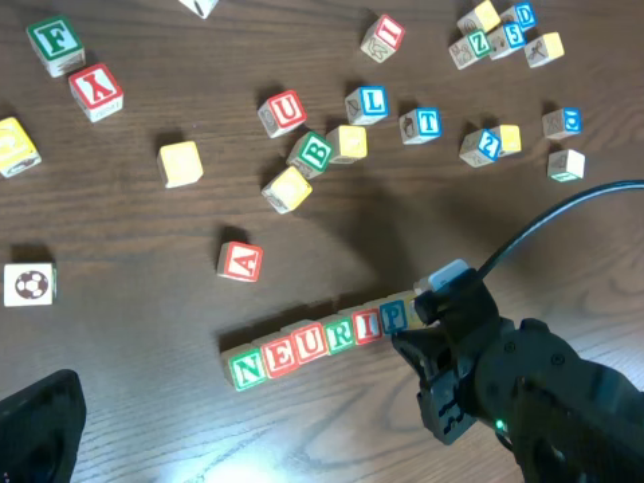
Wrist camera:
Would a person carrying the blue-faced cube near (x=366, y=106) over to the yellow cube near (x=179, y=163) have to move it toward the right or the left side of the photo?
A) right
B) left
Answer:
B) left
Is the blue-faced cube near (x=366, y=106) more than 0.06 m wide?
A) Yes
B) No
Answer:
B) No
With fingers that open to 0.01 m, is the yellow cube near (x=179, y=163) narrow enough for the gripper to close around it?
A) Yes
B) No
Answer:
B) No
